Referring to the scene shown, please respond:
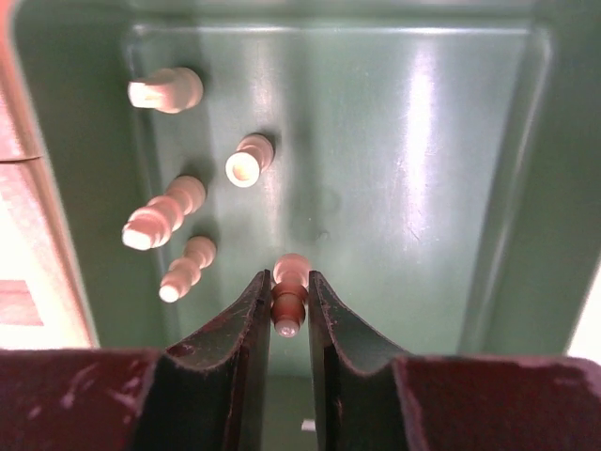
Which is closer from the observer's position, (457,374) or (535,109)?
(457,374)

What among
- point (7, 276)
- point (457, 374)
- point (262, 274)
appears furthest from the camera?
point (7, 276)

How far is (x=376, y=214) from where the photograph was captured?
17.9cm

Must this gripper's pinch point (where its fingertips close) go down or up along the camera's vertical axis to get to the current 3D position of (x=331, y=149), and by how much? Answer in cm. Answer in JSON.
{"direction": "up", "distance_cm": 5.6}

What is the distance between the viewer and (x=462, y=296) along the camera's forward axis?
19.4cm

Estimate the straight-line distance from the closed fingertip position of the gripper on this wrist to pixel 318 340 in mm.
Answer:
56

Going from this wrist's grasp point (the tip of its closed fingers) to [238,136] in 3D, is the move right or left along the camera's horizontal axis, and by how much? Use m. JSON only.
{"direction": "left", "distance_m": 0.024}

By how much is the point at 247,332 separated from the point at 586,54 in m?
0.147

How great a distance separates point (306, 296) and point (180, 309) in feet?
0.333

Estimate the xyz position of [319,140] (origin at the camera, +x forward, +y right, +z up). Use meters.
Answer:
(0.167, 0.009, 0.040)

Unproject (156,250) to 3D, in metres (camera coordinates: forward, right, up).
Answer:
(0.192, -0.075, -0.011)

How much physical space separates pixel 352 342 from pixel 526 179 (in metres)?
0.130

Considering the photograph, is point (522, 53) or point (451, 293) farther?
point (451, 293)

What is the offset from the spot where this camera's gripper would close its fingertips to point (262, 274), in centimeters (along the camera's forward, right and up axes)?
(-1.4, -1.0, 0.3)

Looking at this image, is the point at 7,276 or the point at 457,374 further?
the point at 7,276

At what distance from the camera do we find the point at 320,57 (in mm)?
152

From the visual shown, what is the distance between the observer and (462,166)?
0.546ft

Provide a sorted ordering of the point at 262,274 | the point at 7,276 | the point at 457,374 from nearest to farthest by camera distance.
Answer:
the point at 457,374
the point at 262,274
the point at 7,276

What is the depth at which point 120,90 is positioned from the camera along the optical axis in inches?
6.06

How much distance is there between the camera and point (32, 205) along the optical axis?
0.534 ft

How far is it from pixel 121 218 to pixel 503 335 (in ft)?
0.620

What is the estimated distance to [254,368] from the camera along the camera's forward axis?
0.077 metres

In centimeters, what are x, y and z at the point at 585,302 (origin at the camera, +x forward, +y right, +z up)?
(12.6, 9.9, -2.5)

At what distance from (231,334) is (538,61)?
0.157 metres

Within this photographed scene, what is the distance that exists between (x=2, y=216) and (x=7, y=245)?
1.5 cm

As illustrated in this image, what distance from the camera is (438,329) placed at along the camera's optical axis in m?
0.204

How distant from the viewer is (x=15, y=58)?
4.11 inches
